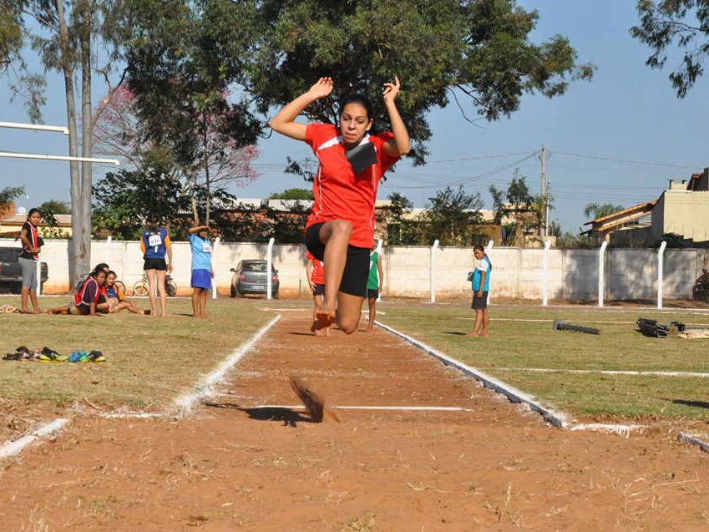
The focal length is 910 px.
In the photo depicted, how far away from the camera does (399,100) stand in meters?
33.0

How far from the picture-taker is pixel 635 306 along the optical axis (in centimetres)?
3342

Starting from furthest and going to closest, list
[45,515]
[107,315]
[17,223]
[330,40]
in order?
[17,223] → [330,40] → [107,315] → [45,515]

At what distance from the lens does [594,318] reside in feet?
80.0

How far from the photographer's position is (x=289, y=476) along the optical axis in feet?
14.9

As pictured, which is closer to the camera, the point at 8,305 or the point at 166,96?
the point at 8,305

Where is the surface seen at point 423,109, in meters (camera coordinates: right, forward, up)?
(2.83, 37.29, 6.38)

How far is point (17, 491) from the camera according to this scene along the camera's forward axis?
405cm

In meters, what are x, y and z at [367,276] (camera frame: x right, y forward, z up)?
(0.10, 6.80, -0.07)

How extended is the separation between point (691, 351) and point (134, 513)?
11948mm

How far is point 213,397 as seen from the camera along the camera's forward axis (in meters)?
7.99

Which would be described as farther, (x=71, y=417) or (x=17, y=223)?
(x=17, y=223)

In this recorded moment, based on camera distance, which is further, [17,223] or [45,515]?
[17,223]

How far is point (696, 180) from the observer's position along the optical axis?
62472 millimetres

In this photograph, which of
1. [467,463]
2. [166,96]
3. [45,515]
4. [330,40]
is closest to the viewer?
[45,515]

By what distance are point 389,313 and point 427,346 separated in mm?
11899

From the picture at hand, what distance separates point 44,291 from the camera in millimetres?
35357

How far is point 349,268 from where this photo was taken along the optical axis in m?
6.62

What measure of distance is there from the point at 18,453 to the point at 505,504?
8.43 feet

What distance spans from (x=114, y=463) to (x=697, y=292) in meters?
32.7

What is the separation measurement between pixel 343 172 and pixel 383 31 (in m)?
25.6

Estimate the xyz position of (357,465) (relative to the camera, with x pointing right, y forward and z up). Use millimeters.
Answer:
(18, 4836, -1058)

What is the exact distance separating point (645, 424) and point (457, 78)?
29096 millimetres
